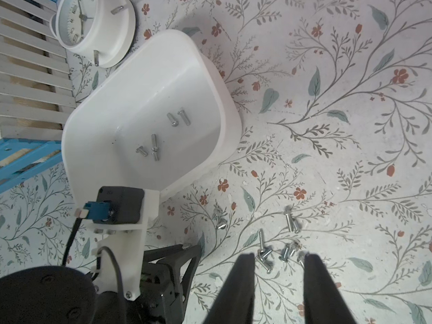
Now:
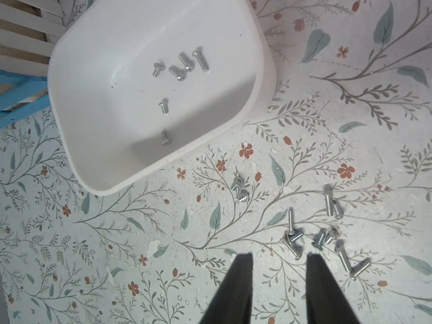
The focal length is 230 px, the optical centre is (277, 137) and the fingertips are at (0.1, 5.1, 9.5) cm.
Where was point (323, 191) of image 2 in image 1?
[284, 211]
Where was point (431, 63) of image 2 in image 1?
[348, 107]
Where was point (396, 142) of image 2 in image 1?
[333, 166]
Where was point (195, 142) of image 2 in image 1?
[178, 180]
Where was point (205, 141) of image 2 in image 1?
[188, 179]
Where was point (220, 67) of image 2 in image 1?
[198, 121]
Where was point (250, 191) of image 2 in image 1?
[228, 219]
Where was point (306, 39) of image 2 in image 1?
[262, 96]
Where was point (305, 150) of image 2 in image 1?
[268, 180]
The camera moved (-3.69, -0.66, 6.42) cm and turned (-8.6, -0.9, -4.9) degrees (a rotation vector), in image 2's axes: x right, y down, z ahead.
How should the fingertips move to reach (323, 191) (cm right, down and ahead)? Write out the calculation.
Match in image 1: (284, 211)
Lens distortion: small
Without the rotation = (284, 211) rotated by (8.6, 0.9, 4.9) degrees = (283, 175)
Shift in x = 283 − 323 = -40 px
Pixels from centre = 283 − 277 = 6 px
Depth = (focal length × move right − pixels from centre × move ahead) ÷ shift = (230 × (-3.69) − 6 × 6.42) ÷ (-40) = (-848.7 − 38.52) ÷ (-40) = -887.22 ÷ (-40) = 22.2 cm
Right of the camera ≈ 4.4 cm
Down from the camera ≈ 4.8 cm
Offset = (right, down, depth) − fingertips = (4.4, 4.8, 22.2) − (0.1, 5.1, 9.5) = (4.3, -0.3, 12.7) cm
Between the fingers? no
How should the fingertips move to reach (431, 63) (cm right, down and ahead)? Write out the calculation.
Match in image 1: (348, 107)
Lens distortion: small
Without the rotation = (348, 107) rotated by (8.6, 0.9, 4.9) degrees = (358, 77)
Shift in x = 358 − 431 = -73 px
Pixels from centre = 358 − 277 = 81 px
Depth = (focal length × move right − pixels from centre × move ahead) ÷ shift = (230 × (-3.69) − 81 × 6.42) ÷ (-73) = (-848.7 − 520.02) ÷ (-73) = -1368.72 ÷ (-73) = 18.7 cm
Right of the camera ≈ 12.5 cm
Down from the camera ≈ -5.7 cm
Offset = (right, down, depth) − fingertips = (12.5, -5.7, 18.7) − (0.1, 5.1, 9.5) = (12.4, -10.8, 9.2) cm
Between the fingers? no
